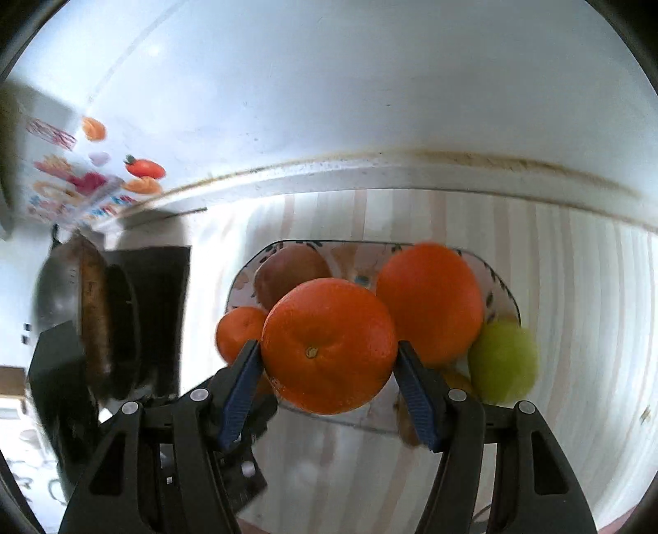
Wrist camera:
Can you tell how far the spot at pixel column 502, row 326 is from the camera?
=> About 138 millimetres.
Distance of the plate located at column 247, row 275 from the lens?
=> About 250 millimetres.
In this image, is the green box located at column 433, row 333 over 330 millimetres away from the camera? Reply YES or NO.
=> I can't tell, because I don't see any green box.
